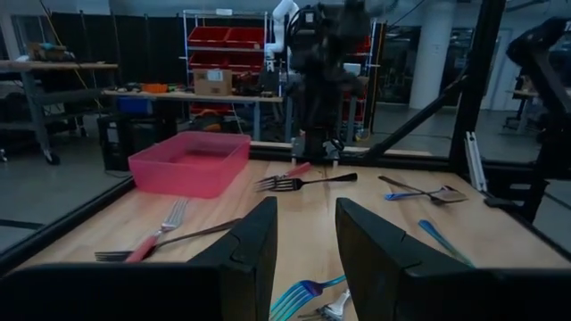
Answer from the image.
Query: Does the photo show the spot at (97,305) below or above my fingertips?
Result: The spot at (97,305) appears below the fingertips in the photo.
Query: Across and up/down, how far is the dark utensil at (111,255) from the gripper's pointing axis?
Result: Shift 24 centimeters left and 18 centimeters down.
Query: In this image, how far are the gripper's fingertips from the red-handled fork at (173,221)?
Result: 41 centimeters away.
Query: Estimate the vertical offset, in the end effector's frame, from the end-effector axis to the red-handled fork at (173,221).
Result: Go 19 centimeters down.
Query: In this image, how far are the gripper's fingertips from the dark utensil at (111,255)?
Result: 37 centimeters away.
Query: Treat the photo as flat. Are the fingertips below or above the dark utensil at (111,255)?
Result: In the photo, the fingertips are above the dark utensil at (111,255).
